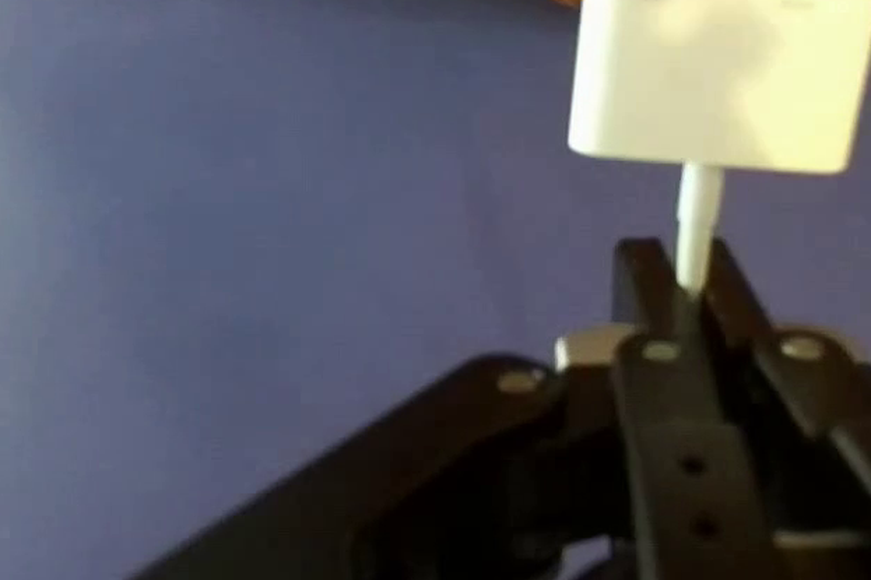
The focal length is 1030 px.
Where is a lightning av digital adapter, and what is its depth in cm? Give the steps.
Pixel: (730, 63)
Endpoints: (571, 114), (853, 142)
Span in pixels = √((853 - 571)² + (142 - 114)²) = 283 px
Real span ≈ 3.6 cm
Distance from the camera = focal length × real span / span in pixels = 1030 × 3.6 / 283 = 13.1 cm
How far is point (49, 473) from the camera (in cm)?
28.1
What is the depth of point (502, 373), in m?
0.12
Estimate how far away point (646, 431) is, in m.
0.11
